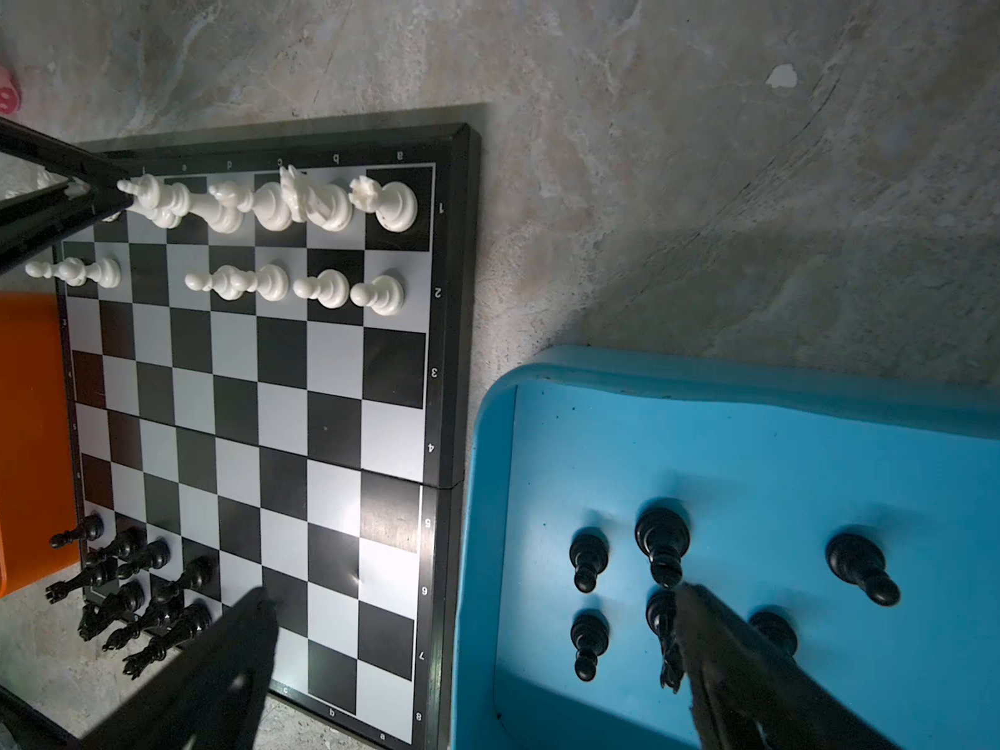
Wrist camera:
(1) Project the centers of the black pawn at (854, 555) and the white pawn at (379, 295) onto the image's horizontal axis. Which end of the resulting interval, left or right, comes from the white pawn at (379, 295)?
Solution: left
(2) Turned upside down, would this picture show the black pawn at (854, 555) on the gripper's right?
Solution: no
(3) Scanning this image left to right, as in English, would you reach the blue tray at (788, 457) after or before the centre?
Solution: after
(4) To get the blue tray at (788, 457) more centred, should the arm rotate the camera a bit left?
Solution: no
